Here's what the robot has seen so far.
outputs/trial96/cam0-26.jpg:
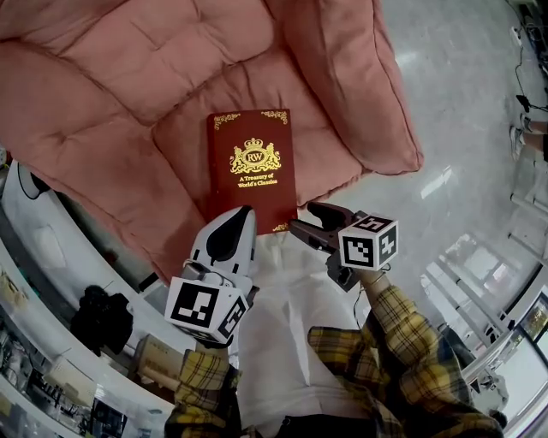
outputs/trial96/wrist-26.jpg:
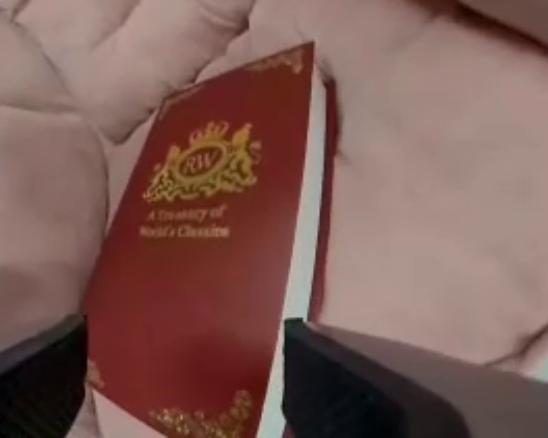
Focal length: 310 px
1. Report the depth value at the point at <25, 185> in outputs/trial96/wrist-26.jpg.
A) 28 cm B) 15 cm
A
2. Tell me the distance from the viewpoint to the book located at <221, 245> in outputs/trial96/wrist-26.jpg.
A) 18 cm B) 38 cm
A
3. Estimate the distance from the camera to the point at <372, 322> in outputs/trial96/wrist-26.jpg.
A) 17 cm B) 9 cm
A
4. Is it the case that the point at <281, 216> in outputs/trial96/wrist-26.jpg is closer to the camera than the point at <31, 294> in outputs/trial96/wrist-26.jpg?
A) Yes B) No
A
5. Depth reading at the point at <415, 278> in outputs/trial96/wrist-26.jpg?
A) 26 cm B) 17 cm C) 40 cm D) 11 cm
B
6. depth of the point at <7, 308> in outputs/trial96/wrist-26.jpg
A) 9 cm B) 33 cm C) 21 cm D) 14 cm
C
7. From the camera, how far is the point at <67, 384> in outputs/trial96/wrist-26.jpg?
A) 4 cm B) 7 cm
B
